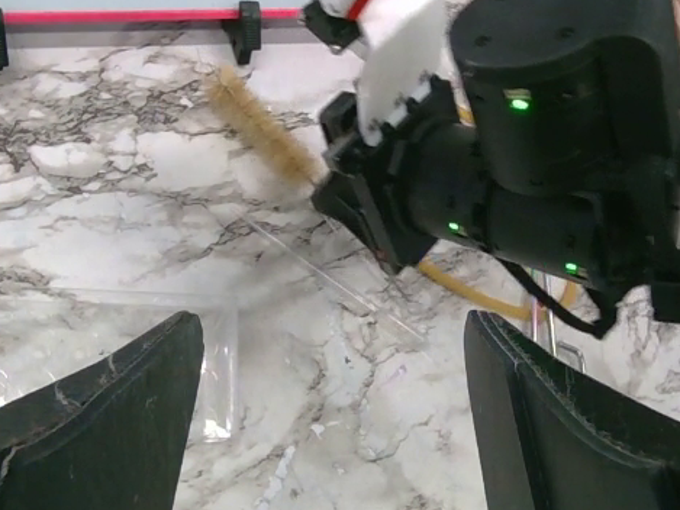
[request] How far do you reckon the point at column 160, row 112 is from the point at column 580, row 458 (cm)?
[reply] 37.3 cm
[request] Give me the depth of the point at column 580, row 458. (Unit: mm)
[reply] 75 mm
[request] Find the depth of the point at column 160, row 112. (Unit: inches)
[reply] 15.8 in
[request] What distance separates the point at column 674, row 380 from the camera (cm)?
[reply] 50.3 cm
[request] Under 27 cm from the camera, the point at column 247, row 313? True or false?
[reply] false
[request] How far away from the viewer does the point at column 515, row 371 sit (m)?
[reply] 0.104 m
